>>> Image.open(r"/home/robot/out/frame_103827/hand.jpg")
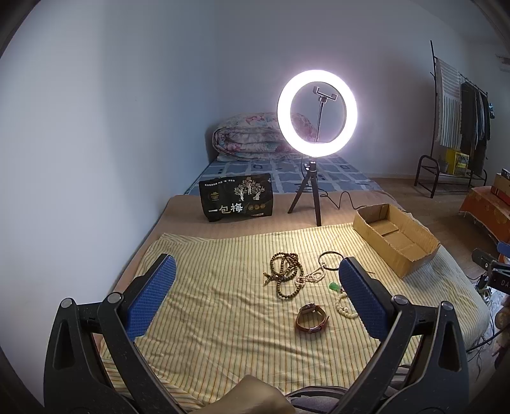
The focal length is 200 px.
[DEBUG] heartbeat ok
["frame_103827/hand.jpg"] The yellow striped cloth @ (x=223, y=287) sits 40.5 centimetres from the camera.
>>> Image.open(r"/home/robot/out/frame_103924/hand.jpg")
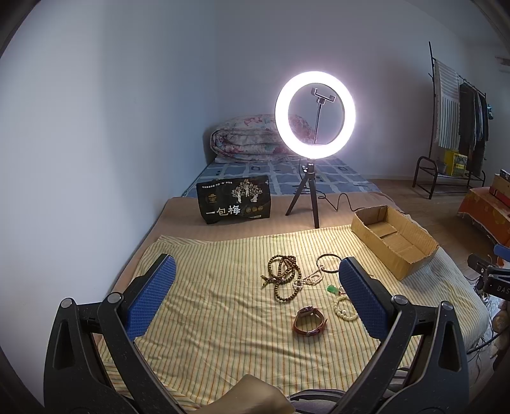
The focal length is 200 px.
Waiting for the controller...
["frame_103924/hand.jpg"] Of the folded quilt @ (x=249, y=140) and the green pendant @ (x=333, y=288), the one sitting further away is the folded quilt.
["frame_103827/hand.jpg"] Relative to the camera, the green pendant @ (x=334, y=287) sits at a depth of 38.2 centimetres.
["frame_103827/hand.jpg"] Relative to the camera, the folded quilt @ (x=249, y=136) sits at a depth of 131.1 centimetres.
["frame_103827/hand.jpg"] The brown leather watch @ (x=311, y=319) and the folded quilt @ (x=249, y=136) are 120.8 centimetres apart.
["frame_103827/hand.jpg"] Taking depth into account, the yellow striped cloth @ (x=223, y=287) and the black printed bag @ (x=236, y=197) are 30.6 centimetres apart.
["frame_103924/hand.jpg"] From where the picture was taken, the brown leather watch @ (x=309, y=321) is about 31.6 centimetres away.
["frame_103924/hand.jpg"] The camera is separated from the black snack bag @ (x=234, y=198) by 63.1 centimetres.
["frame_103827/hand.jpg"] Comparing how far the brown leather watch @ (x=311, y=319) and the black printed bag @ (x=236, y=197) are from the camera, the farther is the black printed bag.
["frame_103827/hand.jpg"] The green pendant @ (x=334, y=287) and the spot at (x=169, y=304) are 36.2 centimetres apart.
